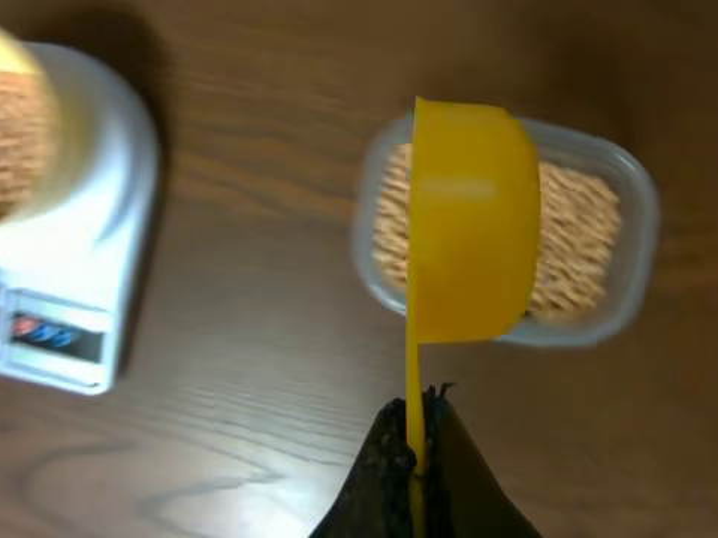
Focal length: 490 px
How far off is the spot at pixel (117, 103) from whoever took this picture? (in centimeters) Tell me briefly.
The distance from the camera to the spot at pixel (117, 103) is 31.7 centimeters.
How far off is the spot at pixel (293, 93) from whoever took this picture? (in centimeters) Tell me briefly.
The distance from the camera to the spot at pixel (293, 93) is 33.9 centimeters.
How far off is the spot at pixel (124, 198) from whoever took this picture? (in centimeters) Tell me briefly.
The distance from the camera to the spot at pixel (124, 198) is 32.2 centimeters.
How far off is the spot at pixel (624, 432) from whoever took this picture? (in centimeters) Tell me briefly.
The distance from the camera to the spot at pixel (624, 432) is 32.8 centimeters.
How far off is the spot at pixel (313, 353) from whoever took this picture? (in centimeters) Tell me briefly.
The distance from the camera to the spot at pixel (313, 353) is 34.8 centimeters.
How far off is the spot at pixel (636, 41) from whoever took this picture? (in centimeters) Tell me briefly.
The distance from the camera to the spot at pixel (636, 41) is 31.4 centimeters.
